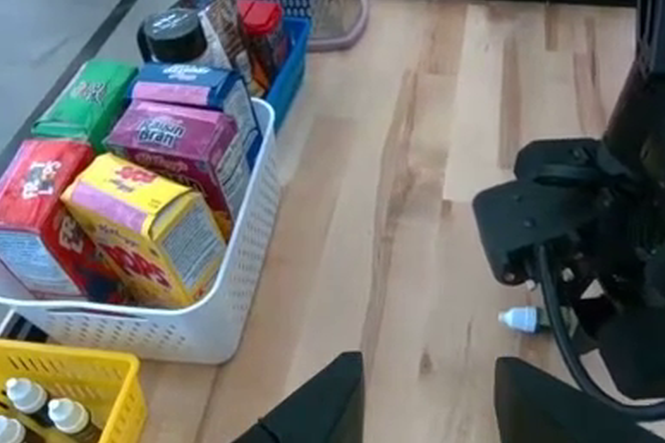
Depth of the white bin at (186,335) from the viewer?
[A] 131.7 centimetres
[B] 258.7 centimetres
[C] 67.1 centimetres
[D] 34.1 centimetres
D
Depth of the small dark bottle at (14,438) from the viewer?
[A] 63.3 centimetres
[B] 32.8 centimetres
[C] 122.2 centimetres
B
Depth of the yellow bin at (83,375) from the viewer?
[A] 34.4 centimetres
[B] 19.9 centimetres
A
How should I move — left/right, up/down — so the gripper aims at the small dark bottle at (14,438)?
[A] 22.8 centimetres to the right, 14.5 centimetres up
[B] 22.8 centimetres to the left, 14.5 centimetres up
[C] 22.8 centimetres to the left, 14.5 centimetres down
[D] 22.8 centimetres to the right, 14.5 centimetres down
C
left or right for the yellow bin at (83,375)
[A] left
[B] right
A
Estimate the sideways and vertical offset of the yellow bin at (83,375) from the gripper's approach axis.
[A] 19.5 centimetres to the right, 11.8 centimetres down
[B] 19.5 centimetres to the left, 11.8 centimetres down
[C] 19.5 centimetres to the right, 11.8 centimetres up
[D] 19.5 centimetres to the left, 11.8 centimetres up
B
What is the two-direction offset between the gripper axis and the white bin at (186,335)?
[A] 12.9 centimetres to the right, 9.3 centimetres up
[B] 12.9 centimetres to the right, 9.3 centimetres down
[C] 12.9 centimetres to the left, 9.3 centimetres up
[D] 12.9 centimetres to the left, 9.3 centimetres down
D
